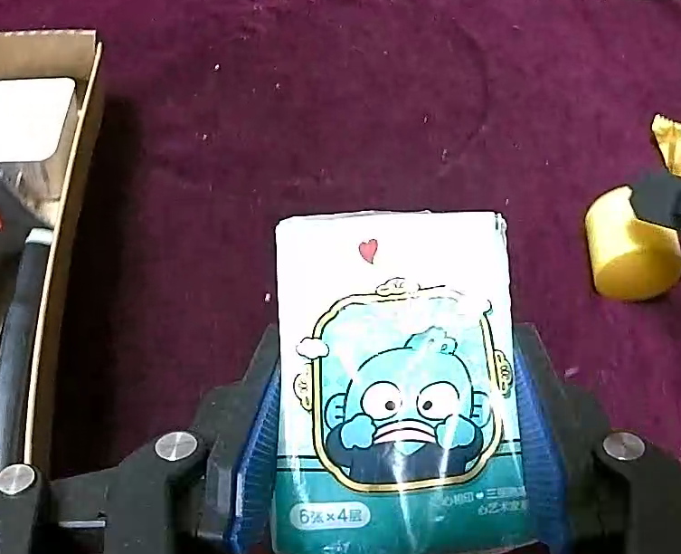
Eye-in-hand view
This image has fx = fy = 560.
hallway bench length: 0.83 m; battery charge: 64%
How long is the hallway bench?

0.83 m

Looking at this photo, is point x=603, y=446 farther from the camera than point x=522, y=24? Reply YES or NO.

NO

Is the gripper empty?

No, it isn't.

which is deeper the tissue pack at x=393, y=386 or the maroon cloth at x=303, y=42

the maroon cloth

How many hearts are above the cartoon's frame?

Just one.

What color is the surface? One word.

Maroon

